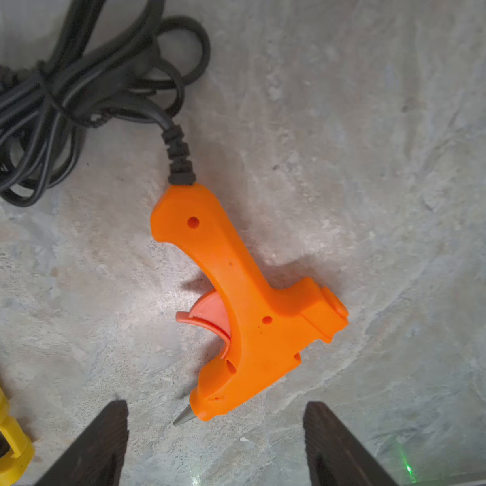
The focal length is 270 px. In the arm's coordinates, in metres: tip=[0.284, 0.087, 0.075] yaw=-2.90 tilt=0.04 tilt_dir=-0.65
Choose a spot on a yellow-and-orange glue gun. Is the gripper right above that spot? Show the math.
Yellow-and-orange glue gun: at (265, 321)
Going straight down, the gripper lands at: (219, 317)
Offset right in the picture ≈ 0.023 m
Offset up in the picture ≈ 0.004 m
Picture right, in the arm's axes = (cos(yaw), sin(yaw)) = (cos(-2.90), sin(-2.90)) = (-0.971, -0.239)
Picture up, in the arm's axes = (-sin(yaw), cos(yaw)) = (0.239, -0.971)
Move = offset right × picture right + offset up × picture up = 0.023 × (-0.971, -0.239) + 0.004 × (0.239, -0.971) = (-0.021, -0.009) m
Goal = tip + move = (0.284, 0.087) + (-0.021, -0.009) = (0.263, 0.078) m
Distance to move = √((-0.021)² + (-0.009)²) = 0.023 m
Lined up (within 0.02 m)? 0.023 ≥ 0.02, so no
